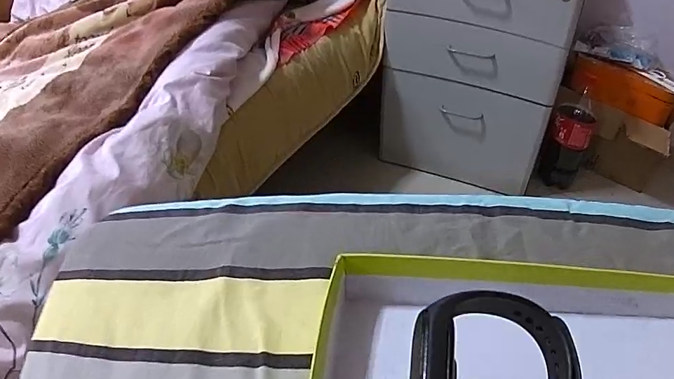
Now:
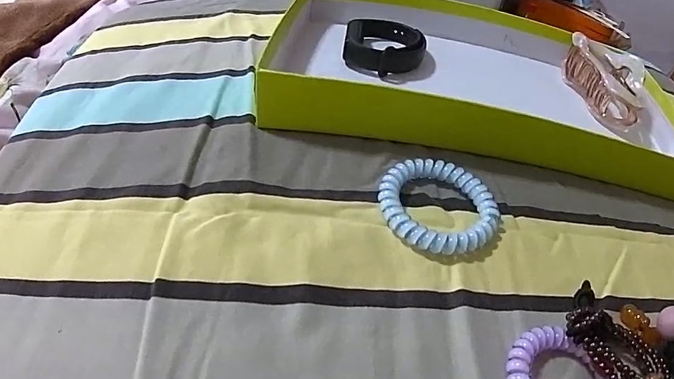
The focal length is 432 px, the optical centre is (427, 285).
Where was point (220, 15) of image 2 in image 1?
[212, 280]
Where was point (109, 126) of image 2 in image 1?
out of view
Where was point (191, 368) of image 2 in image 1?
out of view
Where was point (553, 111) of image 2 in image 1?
out of view
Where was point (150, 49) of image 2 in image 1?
[126, 366]
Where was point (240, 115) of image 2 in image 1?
out of view
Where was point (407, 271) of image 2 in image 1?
out of view
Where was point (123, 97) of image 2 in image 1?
out of view
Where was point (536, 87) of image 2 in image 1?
out of view
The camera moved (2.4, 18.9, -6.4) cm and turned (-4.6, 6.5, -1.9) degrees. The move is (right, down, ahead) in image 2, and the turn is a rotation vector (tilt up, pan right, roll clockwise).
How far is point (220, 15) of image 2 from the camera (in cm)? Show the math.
Match in image 1: (212, 280)
Lens distortion: too large to triangulate
Estimated depth ~ 26.2 cm
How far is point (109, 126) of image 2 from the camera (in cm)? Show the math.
Match in image 1: out of view, so can't triangulate
Estimated depth ~ 17.7 cm
